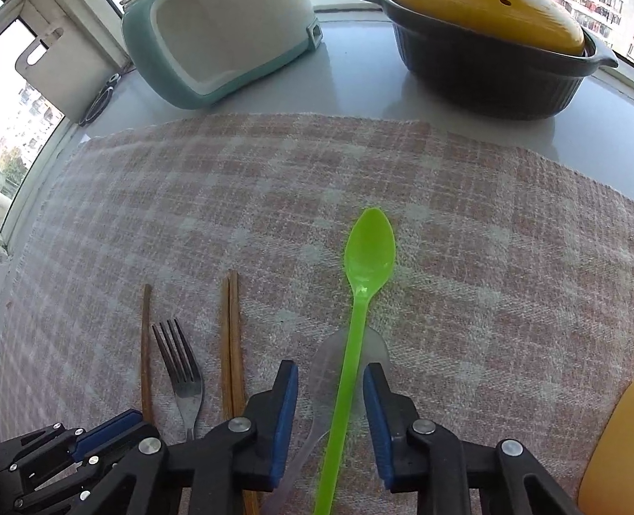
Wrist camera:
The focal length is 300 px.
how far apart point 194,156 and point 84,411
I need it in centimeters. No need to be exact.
My estimate is 24 cm.

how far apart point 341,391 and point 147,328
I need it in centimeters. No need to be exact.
My estimate is 14 cm.

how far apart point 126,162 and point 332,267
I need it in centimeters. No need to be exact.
My estimate is 26 cm.

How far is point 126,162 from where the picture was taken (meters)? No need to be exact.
I'd estimate 0.26 m.

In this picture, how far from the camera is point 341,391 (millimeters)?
Close to 126 mm.

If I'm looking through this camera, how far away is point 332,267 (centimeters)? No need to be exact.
Estimated at 16 cm.

